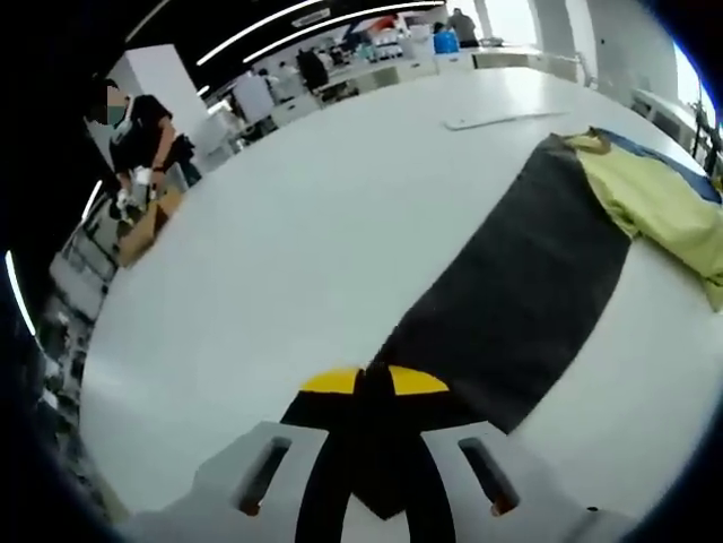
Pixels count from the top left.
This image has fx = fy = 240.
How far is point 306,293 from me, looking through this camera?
222 mm

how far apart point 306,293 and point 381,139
307 mm

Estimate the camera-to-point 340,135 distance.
469 mm

